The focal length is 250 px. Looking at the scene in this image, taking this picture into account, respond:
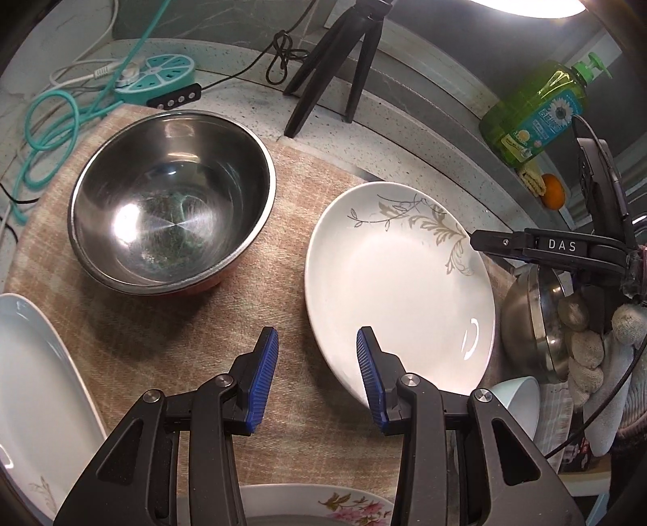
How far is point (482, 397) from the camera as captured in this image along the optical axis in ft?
0.200

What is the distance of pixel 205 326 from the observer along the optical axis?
13.2 cm

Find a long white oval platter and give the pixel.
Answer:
[37,401]

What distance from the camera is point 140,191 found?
11.7 cm

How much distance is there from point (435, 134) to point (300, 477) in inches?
16.23

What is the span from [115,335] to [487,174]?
494mm

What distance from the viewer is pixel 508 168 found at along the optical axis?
11.64 inches

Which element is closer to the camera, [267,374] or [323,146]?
[267,374]

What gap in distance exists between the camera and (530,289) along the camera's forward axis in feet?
0.596

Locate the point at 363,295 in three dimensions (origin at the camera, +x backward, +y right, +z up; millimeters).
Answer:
(-176, 32, -20)

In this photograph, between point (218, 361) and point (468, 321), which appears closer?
point (218, 361)

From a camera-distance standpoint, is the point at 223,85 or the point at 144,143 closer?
the point at 144,143

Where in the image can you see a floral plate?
(324, 504)

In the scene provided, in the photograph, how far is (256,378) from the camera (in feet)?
0.263

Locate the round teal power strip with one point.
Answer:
(160, 77)

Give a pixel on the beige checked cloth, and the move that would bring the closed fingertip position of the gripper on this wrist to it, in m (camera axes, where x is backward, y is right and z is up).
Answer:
[134, 320], offset (0.014, -0.111, 0.004)

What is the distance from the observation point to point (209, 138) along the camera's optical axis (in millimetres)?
124

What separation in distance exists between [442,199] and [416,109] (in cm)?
13.5

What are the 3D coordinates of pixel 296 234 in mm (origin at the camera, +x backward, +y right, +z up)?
(-174, -16, 24)

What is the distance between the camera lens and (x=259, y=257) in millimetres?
158

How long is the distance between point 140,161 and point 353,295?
6.63 inches

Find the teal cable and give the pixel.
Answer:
[53, 117]
